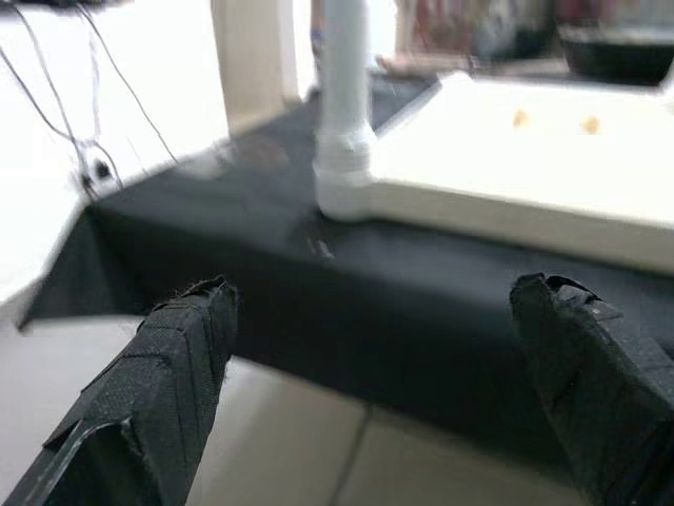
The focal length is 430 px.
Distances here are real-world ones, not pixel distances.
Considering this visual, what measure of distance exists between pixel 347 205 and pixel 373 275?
8.8 centimetres

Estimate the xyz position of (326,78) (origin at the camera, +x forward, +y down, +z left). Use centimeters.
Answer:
(33.3, -13.2, 1.0)

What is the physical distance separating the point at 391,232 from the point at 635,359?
0.285 metres

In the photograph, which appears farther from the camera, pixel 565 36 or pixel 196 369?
pixel 565 36

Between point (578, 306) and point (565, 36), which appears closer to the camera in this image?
point (578, 306)

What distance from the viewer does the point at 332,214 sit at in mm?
376

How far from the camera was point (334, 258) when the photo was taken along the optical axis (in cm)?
32.0

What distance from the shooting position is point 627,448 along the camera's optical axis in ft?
0.216

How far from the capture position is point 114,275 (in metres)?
0.430

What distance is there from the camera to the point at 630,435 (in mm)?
65

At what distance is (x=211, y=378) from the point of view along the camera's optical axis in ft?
0.286

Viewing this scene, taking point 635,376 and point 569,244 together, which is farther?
point 569,244

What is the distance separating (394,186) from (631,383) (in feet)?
1.015

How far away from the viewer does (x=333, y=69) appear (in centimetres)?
32.8

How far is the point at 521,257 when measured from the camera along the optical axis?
1.046 feet

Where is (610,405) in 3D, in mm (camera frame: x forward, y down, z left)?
(69, 26, -44)

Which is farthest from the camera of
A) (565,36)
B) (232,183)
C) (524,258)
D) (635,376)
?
(565,36)

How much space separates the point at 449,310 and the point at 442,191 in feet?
0.356

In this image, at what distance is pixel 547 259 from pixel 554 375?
0.260m

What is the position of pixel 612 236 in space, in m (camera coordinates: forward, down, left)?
(0.316, -0.007, -0.202)

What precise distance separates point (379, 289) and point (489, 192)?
0.122 m

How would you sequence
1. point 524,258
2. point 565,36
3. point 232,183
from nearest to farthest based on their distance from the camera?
1. point 524,258
2. point 232,183
3. point 565,36

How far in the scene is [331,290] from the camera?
32.4 centimetres
